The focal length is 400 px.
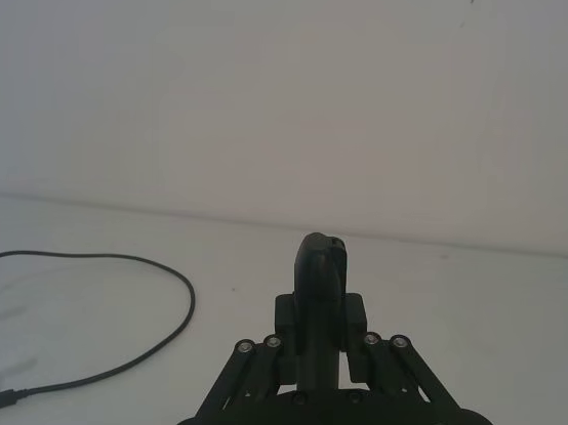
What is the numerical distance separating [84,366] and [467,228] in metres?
0.472

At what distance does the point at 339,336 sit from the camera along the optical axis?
154 mm

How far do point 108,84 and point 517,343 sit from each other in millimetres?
562

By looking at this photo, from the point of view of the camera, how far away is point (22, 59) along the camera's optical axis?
0.537 meters

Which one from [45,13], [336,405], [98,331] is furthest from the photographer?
[45,13]

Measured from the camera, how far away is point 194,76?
509 mm

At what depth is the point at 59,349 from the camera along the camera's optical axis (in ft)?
1.206

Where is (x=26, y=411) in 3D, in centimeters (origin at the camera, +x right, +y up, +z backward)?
(-19.9, -15.4, -31.3)

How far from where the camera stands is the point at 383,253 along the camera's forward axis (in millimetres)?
511

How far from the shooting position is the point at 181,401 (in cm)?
31.8

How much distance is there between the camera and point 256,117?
20.45 inches

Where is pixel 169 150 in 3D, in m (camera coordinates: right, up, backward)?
(-0.155, 0.085, -0.560)

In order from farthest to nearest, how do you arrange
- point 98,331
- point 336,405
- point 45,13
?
point 45,13
point 98,331
point 336,405

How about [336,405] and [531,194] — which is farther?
[531,194]

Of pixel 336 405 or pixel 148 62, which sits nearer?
pixel 336 405

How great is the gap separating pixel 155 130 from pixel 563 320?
53.8 cm

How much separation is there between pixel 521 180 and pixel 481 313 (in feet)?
0.641

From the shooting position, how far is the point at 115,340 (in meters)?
0.378

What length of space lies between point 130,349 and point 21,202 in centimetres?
37.1

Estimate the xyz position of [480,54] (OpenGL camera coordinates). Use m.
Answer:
(0.219, 0.176, -0.442)

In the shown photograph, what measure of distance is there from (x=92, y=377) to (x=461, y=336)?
339mm

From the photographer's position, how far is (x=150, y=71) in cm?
51.5

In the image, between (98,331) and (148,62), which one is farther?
(148,62)
